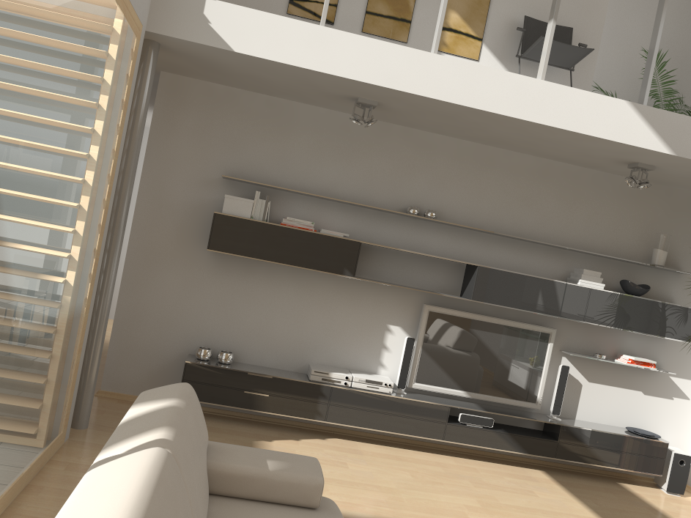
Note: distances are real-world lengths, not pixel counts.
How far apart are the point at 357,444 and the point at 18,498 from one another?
2.78 meters

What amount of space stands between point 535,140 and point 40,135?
12.3ft

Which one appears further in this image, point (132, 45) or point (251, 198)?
point (251, 198)

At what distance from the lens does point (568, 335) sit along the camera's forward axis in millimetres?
5877

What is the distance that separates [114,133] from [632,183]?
156 inches

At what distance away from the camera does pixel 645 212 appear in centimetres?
594

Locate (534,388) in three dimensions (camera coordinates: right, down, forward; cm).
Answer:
(167, 115, 576)

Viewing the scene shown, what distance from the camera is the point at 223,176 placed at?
518cm

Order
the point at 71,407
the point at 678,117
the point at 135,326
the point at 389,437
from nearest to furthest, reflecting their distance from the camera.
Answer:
the point at 71,407
the point at 678,117
the point at 135,326
the point at 389,437

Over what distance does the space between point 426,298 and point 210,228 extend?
194 cm

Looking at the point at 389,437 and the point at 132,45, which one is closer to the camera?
the point at 132,45

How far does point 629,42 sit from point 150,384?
5963 millimetres

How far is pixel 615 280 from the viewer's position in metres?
5.92

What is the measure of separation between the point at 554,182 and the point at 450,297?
1.38 metres

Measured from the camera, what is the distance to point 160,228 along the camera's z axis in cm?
532

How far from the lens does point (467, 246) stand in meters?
5.71

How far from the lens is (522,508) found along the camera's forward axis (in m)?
4.64

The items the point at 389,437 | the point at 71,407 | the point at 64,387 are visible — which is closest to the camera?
the point at 64,387

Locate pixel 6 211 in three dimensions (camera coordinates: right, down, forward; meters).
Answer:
(-1.28, -0.18, 2.43)

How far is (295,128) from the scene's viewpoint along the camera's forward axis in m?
5.45

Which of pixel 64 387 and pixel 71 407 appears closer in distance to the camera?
pixel 64 387

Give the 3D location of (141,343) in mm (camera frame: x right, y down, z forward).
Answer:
(-1690, 702, 5336)

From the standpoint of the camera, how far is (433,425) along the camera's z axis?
213 inches
